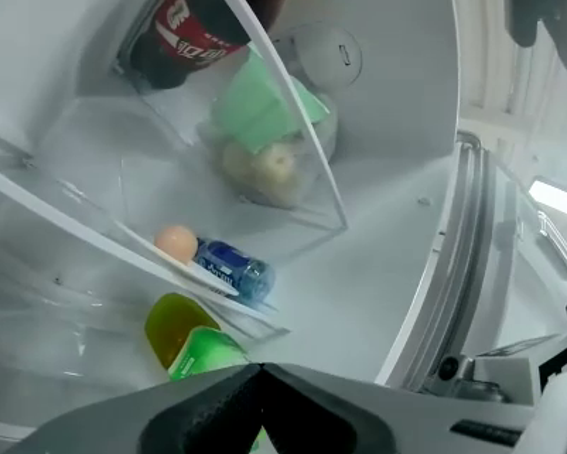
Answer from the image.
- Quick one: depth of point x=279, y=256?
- It's roughly 39.9 cm from the lens.
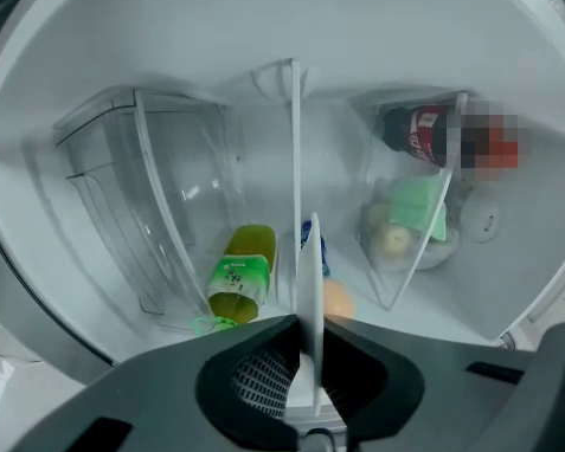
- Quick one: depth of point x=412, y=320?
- It's roughly 29.1 cm from the lens.
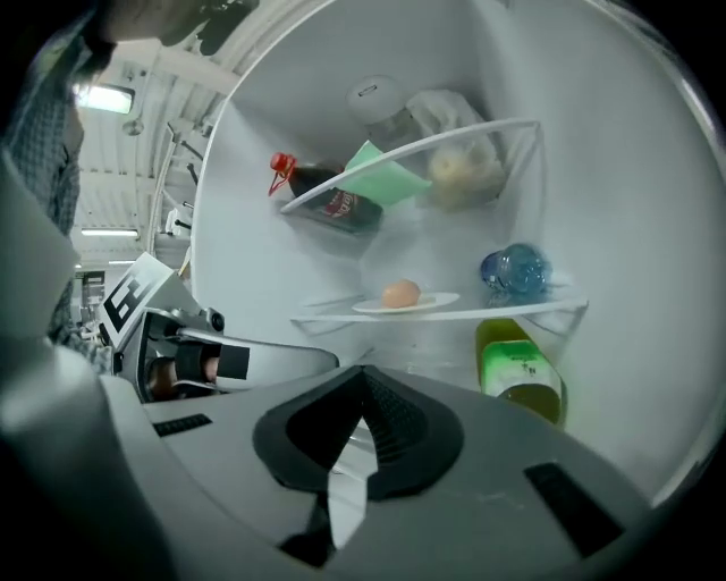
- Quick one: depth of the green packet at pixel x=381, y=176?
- It's roughly 23.5 cm from the lens.
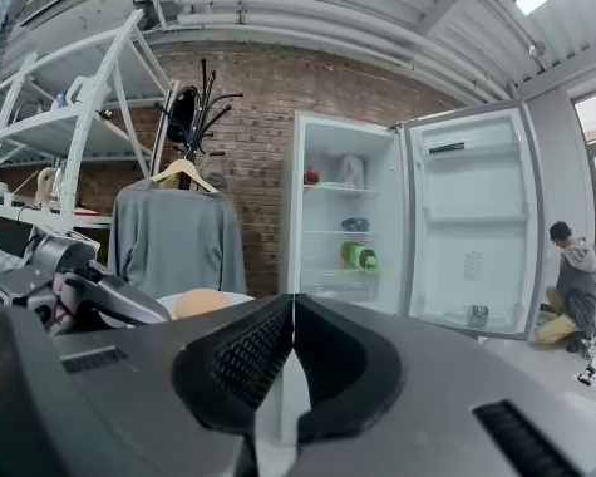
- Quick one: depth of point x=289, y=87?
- It's roughly 115.7 cm from the lens.
